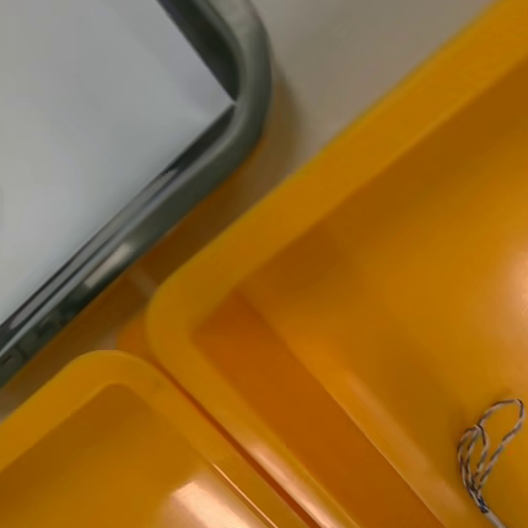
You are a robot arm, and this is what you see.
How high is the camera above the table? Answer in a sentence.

The camera is at 8.8 in.

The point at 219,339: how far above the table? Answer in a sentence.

It's 1.9 in up.

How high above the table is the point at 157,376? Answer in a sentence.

It's 2.6 in up.

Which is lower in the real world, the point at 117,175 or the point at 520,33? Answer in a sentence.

The point at 117,175 is lower.

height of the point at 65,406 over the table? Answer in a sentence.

Its height is 2.6 in.

